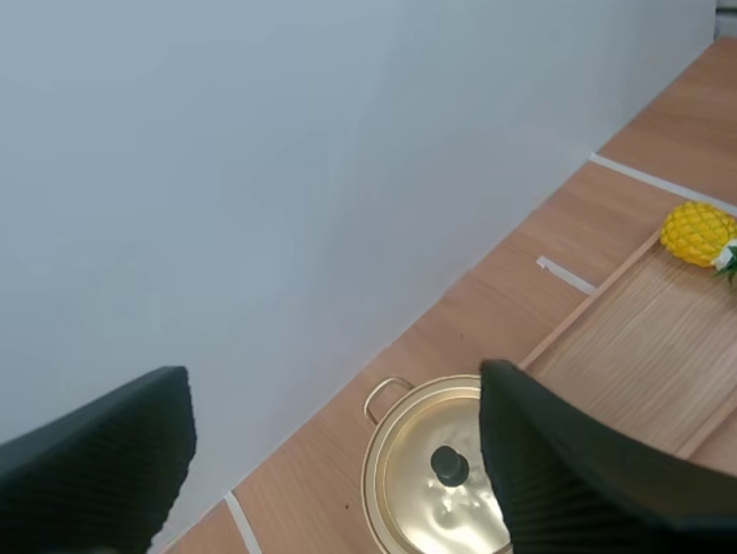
Measured point to point, the point at (569, 330) and the pineapple located at (702, 232) are 15.3 cm apart.
Measured point to point, the point at (166, 355) and the point at (528, 254) are 41.0 cm apart.
Measured point to point, the point at (702, 256) and the point at (503, 145) are 22.8 cm apart.
Measured point to point, the point at (323, 157) and the point at (111, 532) are 38.0 cm apart.
The distance between the lens and the pineapple located at (702, 232) is 45.1 cm.
The depth of the point at (503, 145) is 55.1 cm.
The z-distance from the camera to the point at (166, 355) is 45.4 cm.
The camera sees the point at (323, 157) at a depth of 44.0 cm.
